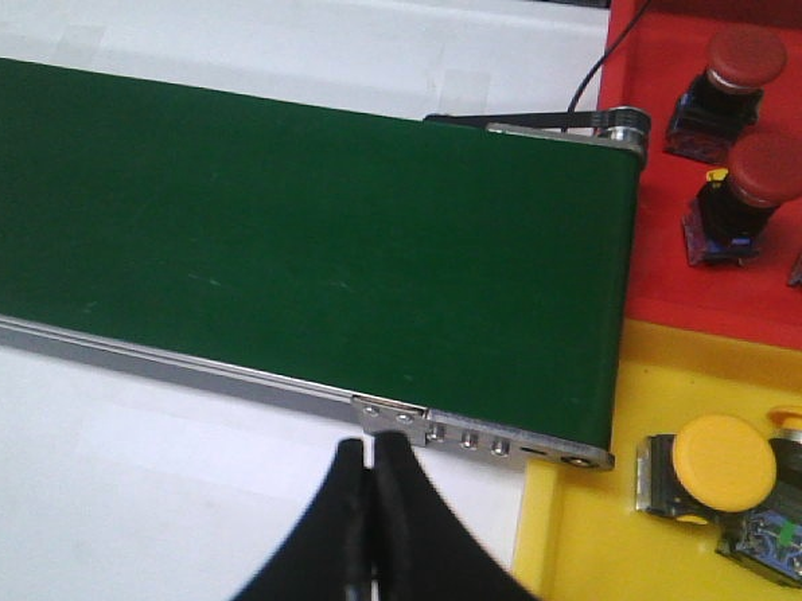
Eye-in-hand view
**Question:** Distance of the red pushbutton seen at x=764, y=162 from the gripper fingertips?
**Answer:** approximately 274 millimetres

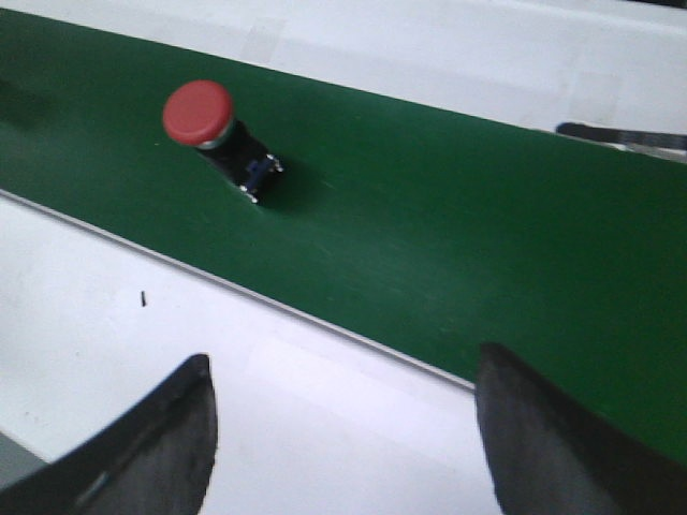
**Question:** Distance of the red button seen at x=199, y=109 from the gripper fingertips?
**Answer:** approximately 181 millimetres

